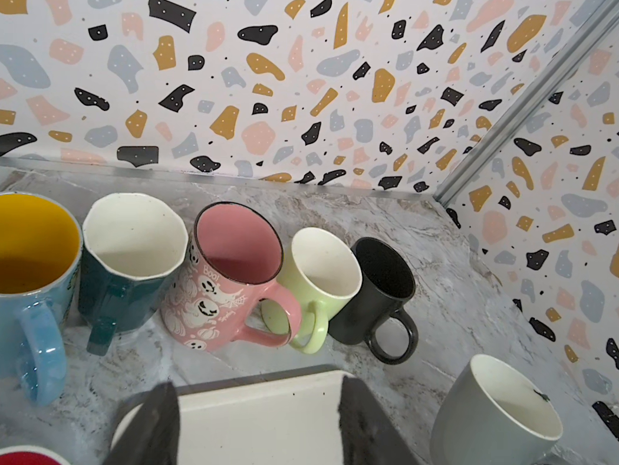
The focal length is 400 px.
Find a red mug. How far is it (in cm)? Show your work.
Pixel: (227, 280)
Endpoints: (186, 264), (300, 310)
Size in pixels = sqrt((300 - 186)^2 + (310 - 264)^2) = 123 px
True size ≈ 10.5 cm
Distance from the camera = focal length * true size / size in pixels = 400 * 10.5 / 123 = 34.1 cm
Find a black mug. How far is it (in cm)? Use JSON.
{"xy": [384, 294], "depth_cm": 42.3}
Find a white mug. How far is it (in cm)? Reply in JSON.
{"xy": [498, 427], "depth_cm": 33.2}
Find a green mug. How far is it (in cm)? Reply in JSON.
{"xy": [325, 262], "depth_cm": 44.8}
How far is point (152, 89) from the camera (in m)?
0.494
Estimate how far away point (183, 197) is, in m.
0.535
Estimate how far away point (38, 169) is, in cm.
47.5
